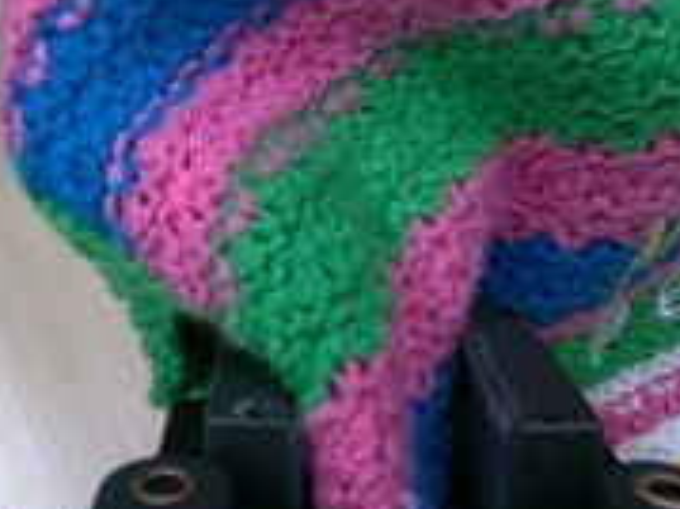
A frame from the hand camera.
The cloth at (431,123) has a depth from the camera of 84mm.
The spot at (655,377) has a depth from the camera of 115mm.
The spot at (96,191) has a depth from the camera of 80mm.
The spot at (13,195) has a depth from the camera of 252mm.
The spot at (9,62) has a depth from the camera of 79mm.
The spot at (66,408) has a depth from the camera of 222mm.
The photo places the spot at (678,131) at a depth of 85mm.
